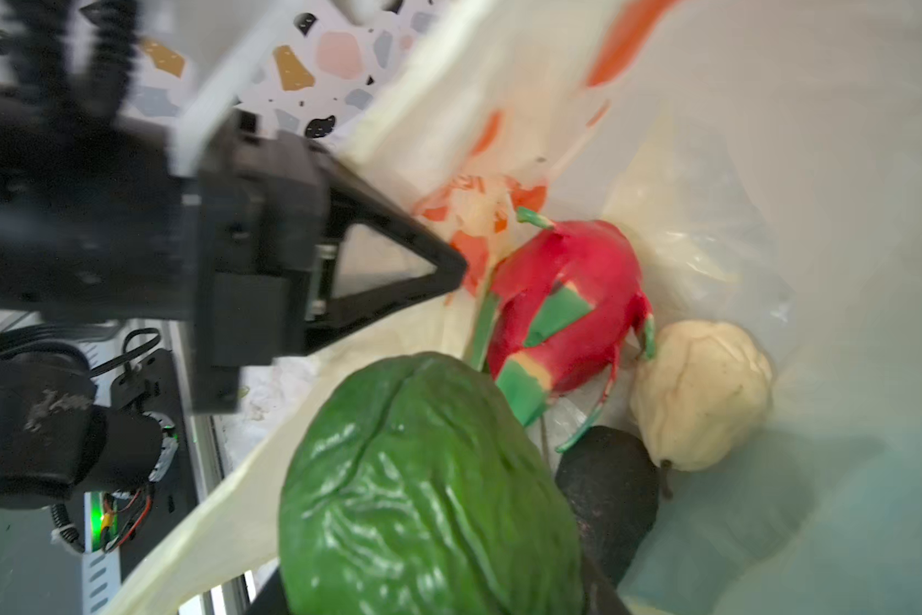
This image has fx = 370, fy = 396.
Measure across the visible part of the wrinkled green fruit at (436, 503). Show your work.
True size ≈ 5.5 cm
Opposite edges: (281, 506), (565, 501)
Apparent size = sqrt((565 - 281)^2 + (506 - 501)^2) = 284 px
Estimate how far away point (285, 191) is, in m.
0.090
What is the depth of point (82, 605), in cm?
30.9
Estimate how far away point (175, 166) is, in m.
0.094
